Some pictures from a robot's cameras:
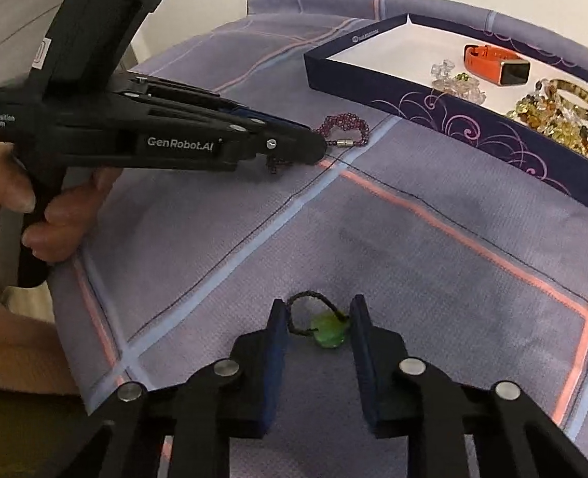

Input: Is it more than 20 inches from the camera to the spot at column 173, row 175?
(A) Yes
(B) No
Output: (B) No
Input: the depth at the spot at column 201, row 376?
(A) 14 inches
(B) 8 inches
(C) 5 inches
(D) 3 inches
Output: (D) 3 inches
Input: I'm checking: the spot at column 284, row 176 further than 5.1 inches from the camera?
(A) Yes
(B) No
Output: (A) Yes
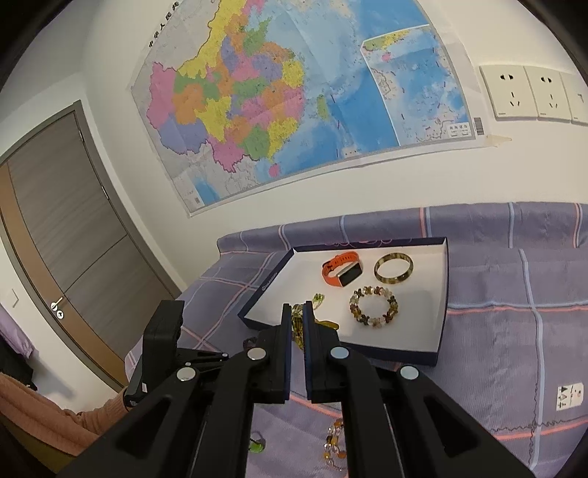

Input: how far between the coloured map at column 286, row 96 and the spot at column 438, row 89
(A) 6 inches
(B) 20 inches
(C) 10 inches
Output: (C) 10 inches
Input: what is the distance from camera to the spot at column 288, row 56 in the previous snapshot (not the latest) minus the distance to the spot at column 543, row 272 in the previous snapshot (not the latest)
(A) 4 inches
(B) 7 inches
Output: (B) 7 inches
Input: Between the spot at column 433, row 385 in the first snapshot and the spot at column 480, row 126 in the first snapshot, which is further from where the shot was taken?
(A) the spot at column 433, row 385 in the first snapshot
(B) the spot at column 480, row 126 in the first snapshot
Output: (B) the spot at column 480, row 126 in the first snapshot
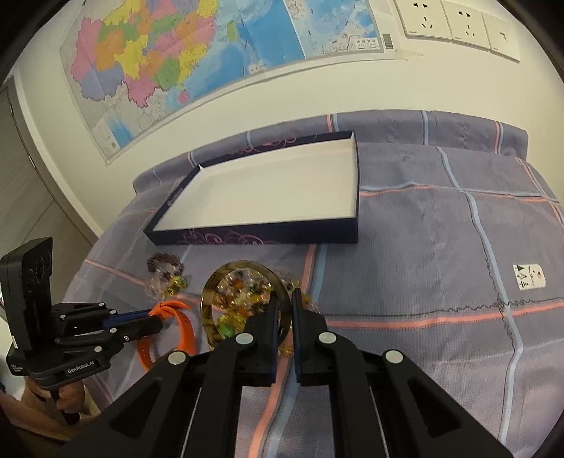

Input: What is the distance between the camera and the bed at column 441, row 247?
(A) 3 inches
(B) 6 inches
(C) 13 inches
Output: (B) 6 inches
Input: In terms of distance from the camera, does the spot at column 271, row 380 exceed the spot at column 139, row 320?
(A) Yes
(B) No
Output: (B) No
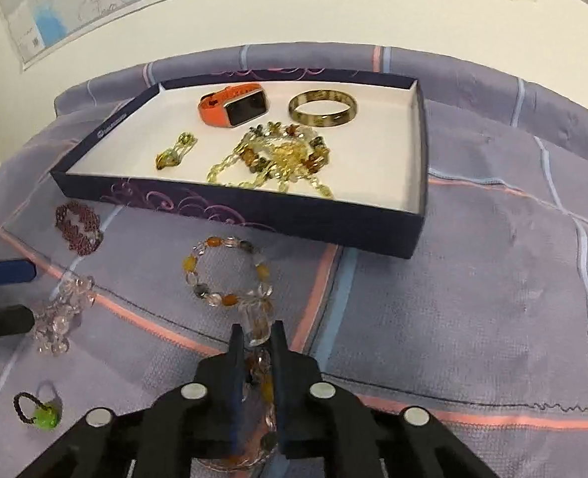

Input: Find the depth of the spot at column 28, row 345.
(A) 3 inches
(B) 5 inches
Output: (B) 5 inches
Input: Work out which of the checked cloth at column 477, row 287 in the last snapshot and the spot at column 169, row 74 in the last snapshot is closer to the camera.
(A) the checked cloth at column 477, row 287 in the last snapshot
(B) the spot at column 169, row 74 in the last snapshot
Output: (A) the checked cloth at column 477, row 287 in the last snapshot
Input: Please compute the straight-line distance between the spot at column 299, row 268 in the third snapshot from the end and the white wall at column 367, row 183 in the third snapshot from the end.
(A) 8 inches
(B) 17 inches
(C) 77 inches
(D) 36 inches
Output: (A) 8 inches
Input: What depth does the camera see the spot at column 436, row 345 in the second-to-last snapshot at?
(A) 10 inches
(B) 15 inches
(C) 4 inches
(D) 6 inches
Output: (C) 4 inches
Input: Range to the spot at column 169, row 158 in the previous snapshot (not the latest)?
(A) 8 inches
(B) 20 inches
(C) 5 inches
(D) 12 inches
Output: (B) 20 inches
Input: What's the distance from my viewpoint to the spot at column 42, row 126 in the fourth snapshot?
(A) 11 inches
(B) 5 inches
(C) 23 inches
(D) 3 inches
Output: (C) 23 inches
